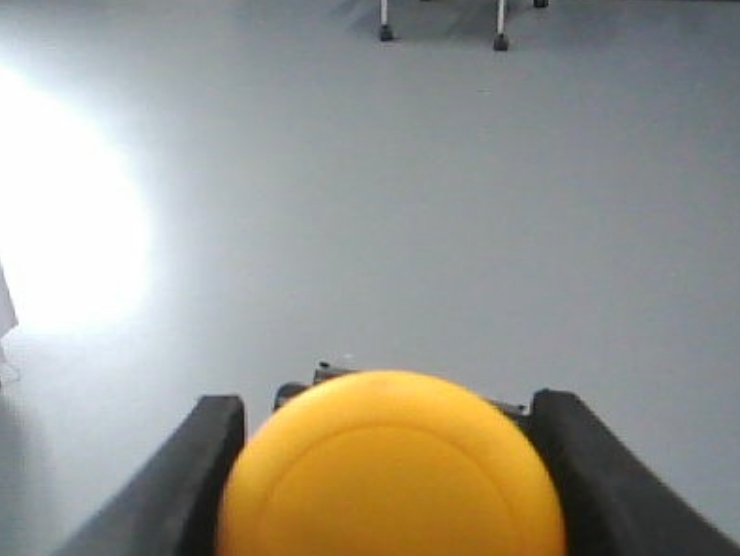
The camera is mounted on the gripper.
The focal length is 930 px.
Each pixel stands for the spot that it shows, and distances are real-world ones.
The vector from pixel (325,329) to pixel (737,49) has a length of 2.18 m.
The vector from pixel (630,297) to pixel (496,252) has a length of 0.33 m.
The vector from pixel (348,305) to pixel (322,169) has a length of 0.70 m.
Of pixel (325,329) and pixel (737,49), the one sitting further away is pixel (737,49).
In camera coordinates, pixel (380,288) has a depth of 2.04 m.
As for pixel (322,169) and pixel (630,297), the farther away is pixel (322,169).
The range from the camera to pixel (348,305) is 1.99 m.
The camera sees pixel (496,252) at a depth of 2.15 m.
